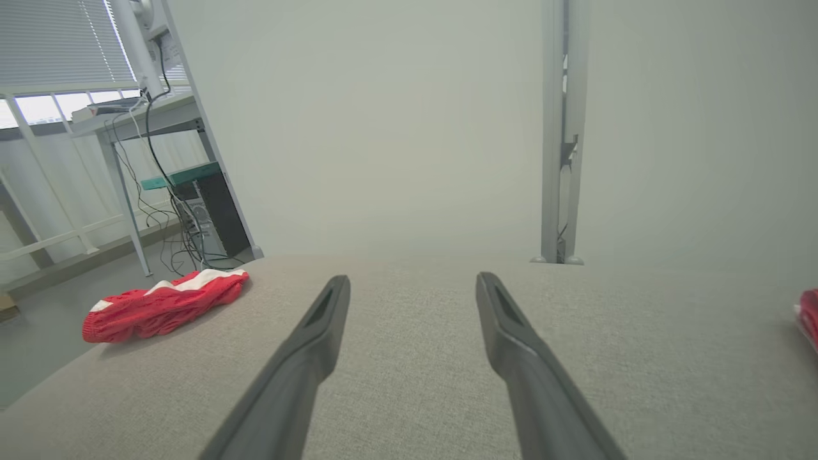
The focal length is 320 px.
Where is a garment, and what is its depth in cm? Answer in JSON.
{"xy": [160, 306], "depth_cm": 38.6}
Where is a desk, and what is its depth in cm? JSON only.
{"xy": [128, 115], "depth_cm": 114.8}
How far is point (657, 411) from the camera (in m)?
0.204
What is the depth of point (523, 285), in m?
0.380
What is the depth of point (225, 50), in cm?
82.8
